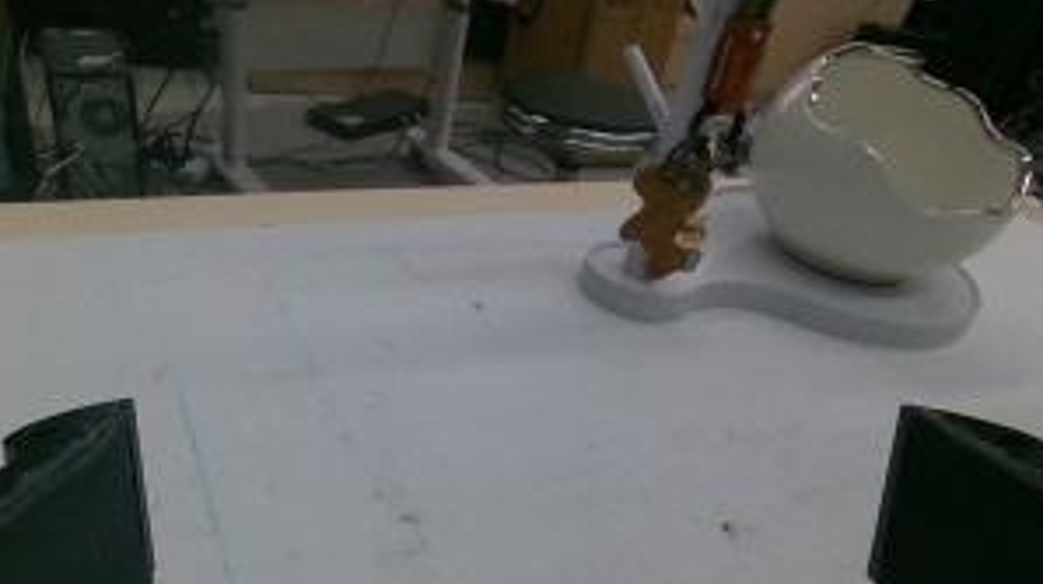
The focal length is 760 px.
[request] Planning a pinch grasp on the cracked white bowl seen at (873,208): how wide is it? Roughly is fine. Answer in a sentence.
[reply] The real width of the cracked white bowl seen at (873,208) is roughly 12 cm.
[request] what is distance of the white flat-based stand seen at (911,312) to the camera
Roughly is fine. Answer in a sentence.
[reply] Seen from the camera, the white flat-based stand seen at (911,312) lies at a depth of 40 cm.
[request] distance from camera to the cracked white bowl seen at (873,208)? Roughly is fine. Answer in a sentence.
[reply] The cracked white bowl seen at (873,208) has a depth from the camera of 37 cm.
